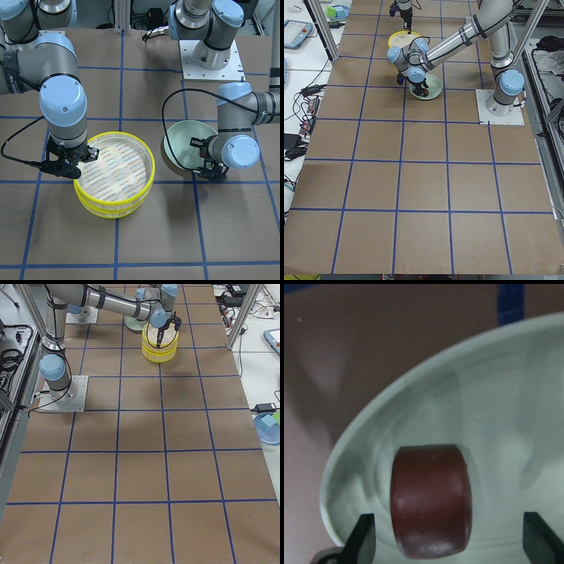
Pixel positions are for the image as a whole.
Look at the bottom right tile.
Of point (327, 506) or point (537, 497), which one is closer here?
point (327, 506)

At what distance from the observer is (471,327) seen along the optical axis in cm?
10.0

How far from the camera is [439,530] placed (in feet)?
0.38

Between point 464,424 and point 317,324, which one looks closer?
point 317,324

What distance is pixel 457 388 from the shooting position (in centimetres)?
11.1

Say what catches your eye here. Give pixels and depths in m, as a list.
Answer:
- bun (431, 509): 0.113 m

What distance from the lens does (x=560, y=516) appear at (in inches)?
7.35

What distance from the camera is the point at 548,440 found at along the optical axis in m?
0.14

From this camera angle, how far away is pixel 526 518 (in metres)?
0.13

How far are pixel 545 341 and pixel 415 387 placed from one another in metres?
0.05

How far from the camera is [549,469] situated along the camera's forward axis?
0.506ft

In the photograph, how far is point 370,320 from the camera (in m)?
0.10

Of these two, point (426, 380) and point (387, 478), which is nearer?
point (426, 380)

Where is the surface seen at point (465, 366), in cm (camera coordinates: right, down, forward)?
(1.6, -2.2, 10.1)

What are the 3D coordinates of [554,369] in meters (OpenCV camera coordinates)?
(0.053, -0.022, 0.109)

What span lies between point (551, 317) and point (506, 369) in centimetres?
2.9

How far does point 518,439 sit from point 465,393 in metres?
0.04

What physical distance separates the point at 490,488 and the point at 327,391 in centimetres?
10.8
